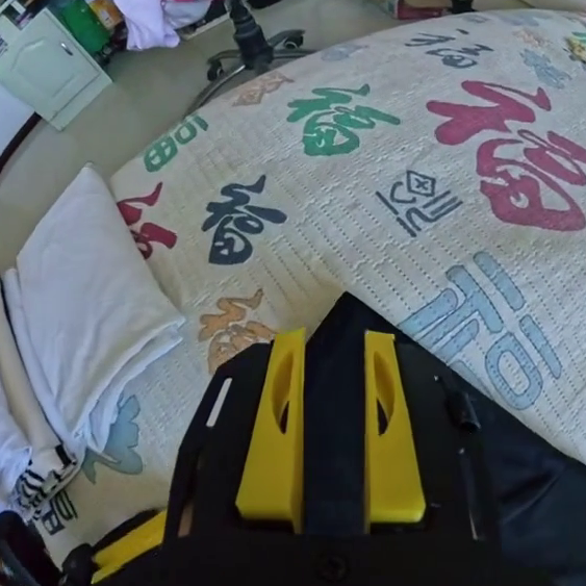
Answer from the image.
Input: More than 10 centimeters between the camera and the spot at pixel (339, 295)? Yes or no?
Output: Yes.
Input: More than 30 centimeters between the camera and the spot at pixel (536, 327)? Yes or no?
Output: No.
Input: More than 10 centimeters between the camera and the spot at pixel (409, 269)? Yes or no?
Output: Yes.
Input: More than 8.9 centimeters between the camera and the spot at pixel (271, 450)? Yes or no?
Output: No.
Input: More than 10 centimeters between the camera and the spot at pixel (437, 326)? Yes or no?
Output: Yes.
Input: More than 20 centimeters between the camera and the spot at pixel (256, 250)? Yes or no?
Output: Yes.
